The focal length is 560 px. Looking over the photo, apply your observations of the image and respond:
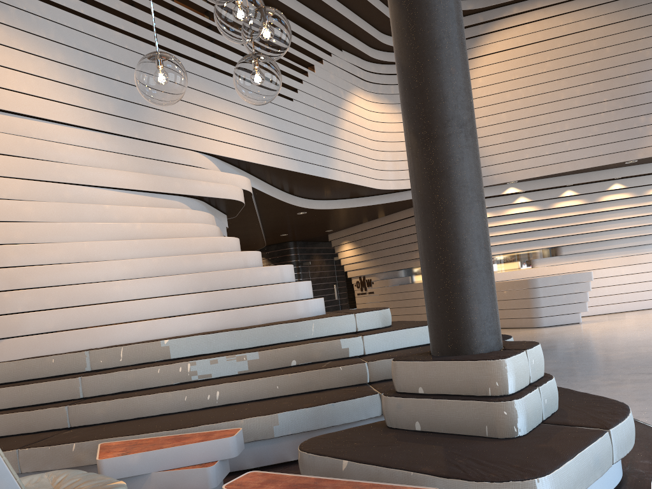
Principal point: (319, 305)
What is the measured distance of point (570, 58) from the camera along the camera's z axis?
9773mm

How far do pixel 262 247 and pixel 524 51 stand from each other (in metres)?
7.64

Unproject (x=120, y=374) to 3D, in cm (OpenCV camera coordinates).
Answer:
(-150, 52, 424)

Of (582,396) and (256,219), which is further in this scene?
(256,219)

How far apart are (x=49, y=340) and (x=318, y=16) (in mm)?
6712

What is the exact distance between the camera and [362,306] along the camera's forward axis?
14.7 meters

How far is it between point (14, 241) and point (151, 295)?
3.64 feet

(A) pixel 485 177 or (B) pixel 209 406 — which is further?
(A) pixel 485 177

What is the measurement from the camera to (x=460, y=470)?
2216 mm

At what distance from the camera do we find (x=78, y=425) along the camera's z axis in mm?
4043

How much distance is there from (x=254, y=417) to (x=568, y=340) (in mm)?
5944

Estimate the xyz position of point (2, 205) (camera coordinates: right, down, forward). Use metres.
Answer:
(-2.47, -0.78, 4.37)

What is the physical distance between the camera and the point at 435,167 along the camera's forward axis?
2844 millimetres

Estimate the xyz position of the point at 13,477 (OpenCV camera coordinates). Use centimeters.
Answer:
(-116, 65, 212)

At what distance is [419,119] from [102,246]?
10.1 ft

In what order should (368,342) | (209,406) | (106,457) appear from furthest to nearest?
1. (368,342)
2. (209,406)
3. (106,457)

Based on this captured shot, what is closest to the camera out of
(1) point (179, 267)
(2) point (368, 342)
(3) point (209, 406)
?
(3) point (209, 406)

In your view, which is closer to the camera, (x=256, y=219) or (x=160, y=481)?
(x=160, y=481)

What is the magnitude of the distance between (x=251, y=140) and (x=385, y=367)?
407cm

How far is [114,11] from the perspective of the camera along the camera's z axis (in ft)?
18.2

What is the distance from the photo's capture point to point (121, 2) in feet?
18.4

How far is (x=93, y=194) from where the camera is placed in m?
5.08

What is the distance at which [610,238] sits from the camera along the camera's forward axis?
35.7 ft
